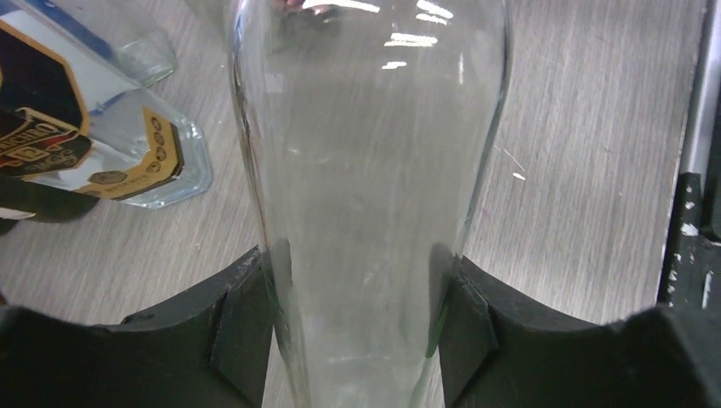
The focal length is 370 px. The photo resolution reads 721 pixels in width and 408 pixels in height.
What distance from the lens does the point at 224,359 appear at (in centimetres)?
8.6

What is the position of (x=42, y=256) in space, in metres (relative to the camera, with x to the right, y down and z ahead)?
(-0.264, 0.041, 0.301)

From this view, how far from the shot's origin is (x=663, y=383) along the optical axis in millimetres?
38

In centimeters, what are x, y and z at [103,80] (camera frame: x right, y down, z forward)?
(-13.9, -6.8, 19.6)

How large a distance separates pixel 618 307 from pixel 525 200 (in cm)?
8.7

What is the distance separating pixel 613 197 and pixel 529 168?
0.185ft

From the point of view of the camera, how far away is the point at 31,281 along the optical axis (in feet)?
0.979

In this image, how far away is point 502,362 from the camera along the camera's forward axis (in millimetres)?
72

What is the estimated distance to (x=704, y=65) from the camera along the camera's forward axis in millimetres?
250

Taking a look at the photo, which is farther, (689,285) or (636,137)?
(636,137)

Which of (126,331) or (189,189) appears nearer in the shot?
(126,331)

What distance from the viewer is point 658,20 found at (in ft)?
0.854

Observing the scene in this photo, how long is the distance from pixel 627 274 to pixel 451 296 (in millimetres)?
189

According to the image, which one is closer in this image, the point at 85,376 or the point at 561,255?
the point at 85,376

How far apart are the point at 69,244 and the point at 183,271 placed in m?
0.108

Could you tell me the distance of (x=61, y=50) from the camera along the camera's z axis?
17.3 centimetres

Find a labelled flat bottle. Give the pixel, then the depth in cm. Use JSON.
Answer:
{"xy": [102, 144], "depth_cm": 18.9}

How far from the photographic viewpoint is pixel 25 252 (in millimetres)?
304
